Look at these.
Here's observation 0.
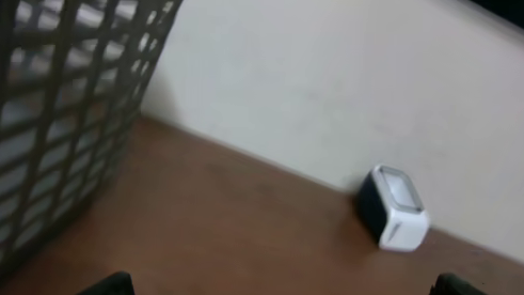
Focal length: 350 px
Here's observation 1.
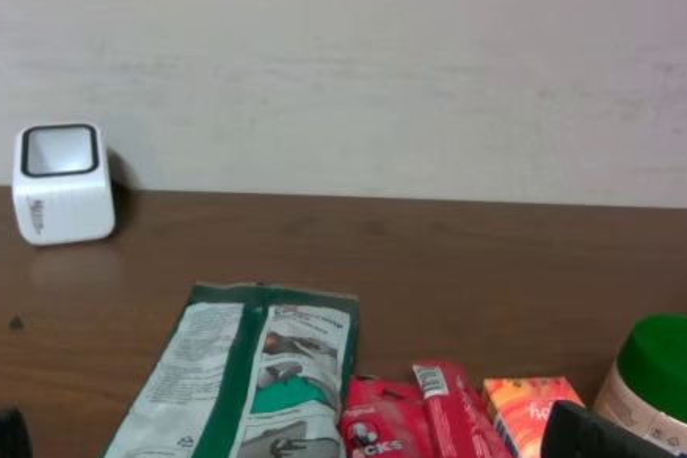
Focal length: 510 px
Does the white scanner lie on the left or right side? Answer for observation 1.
Left.
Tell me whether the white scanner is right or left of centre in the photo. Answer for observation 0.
Right.
